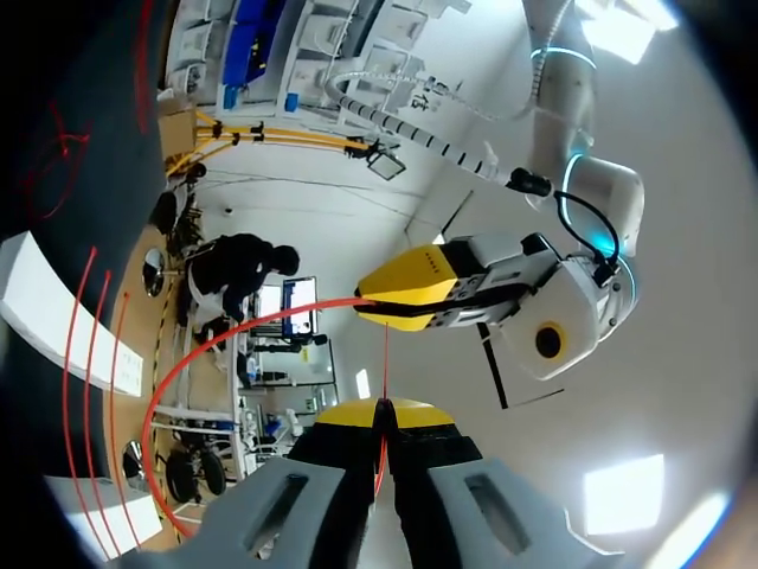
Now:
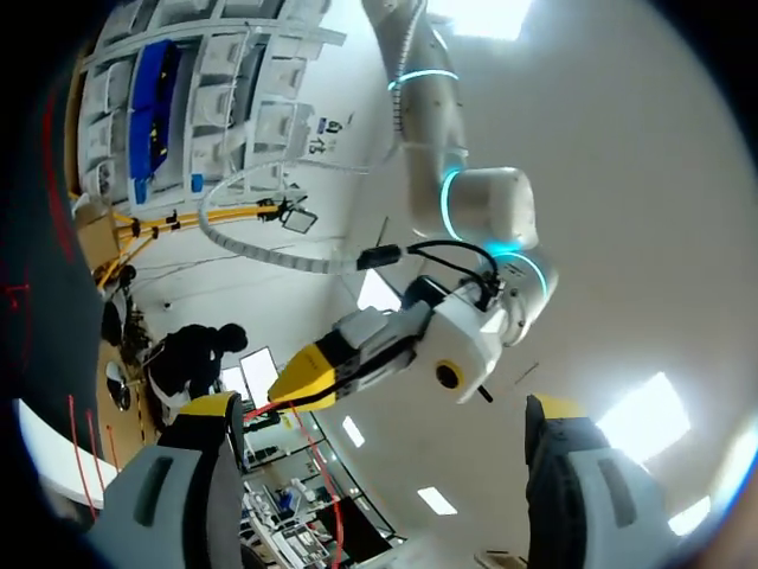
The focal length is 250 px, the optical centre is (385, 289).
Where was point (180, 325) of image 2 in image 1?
[236, 231]
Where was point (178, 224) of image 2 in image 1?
[262, 137]
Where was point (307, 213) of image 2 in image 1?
[396, 161]
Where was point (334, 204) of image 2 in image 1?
[423, 162]
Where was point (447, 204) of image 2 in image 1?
[568, 180]
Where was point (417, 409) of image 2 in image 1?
[433, 386]
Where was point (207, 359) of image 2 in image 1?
[253, 270]
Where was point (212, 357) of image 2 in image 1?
[259, 269]
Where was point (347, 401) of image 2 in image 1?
[370, 354]
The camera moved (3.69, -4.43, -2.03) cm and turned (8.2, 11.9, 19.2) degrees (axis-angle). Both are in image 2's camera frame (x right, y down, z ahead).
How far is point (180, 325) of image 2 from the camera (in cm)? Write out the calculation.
In image 1: (236, 231)
Lens distortion: too large to triangulate
Depth by eye ≈ 218.2 cm
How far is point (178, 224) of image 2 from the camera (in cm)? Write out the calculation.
In image 1: (262, 137)
Lens distortion: too large to triangulate
Depth by eye ≈ 131.9 cm
